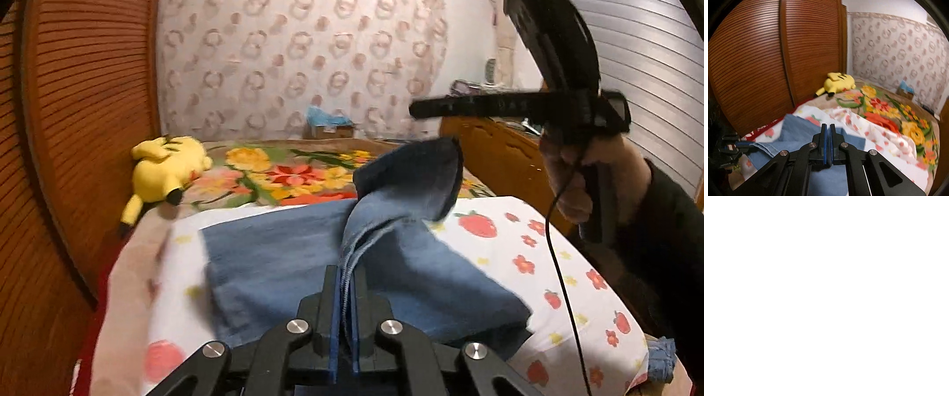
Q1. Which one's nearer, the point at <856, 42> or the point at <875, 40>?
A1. point at <875, 40>

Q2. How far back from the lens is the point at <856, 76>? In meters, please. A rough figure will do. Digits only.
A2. 2.0

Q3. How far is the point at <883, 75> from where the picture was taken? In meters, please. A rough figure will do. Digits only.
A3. 1.6

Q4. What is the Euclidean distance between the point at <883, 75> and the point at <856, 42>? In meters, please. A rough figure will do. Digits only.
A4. 0.9

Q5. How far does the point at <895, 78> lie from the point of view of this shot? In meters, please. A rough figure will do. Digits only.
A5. 1.5

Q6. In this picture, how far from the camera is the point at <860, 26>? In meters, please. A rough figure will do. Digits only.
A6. 1.5

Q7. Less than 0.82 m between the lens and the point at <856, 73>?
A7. Nope

